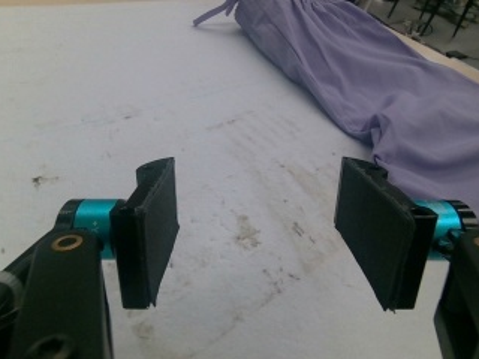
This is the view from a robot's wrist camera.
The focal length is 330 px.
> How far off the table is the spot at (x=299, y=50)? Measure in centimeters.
2.6 centimeters.
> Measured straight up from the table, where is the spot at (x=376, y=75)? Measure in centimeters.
1.7 centimeters.
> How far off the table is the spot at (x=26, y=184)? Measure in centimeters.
0.0 centimeters.
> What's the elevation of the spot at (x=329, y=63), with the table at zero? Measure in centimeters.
2.3 centimeters.
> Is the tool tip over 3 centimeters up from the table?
Yes.
